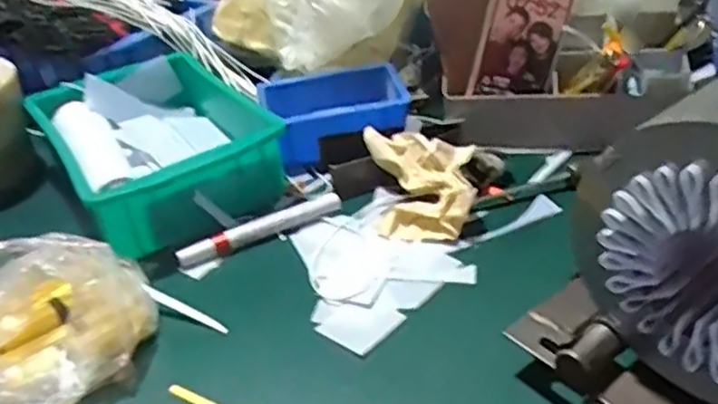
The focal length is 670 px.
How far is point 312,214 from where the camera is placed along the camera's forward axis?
572mm

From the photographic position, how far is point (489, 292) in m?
0.496

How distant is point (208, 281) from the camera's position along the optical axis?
536 mm

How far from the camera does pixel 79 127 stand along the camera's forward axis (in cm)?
66.6

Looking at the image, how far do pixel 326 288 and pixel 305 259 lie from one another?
1.39 inches

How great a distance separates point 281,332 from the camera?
1.566ft

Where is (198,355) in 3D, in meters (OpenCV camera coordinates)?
(-0.112, 0.108, 0.469)

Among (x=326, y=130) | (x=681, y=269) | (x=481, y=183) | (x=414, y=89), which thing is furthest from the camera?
(x=414, y=89)

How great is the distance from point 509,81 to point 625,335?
313 mm

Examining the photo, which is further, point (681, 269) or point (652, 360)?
point (652, 360)

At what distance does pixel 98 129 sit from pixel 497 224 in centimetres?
41.1

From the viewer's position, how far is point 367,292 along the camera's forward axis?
0.500 meters

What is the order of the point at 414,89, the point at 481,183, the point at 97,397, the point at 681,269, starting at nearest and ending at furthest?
1. the point at 681,269
2. the point at 97,397
3. the point at 481,183
4. the point at 414,89

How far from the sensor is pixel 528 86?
24.81 inches

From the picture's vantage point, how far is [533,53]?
618mm

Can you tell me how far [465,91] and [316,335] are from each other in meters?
0.283

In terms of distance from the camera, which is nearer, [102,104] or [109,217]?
[109,217]

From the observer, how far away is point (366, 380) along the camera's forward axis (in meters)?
0.448

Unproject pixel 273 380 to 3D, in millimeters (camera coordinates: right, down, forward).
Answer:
(-58, 121, 450)

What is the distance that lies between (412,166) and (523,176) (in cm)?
10.8

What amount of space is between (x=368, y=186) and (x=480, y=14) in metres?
0.184

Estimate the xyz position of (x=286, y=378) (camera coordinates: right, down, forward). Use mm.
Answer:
(-49, 119, 450)
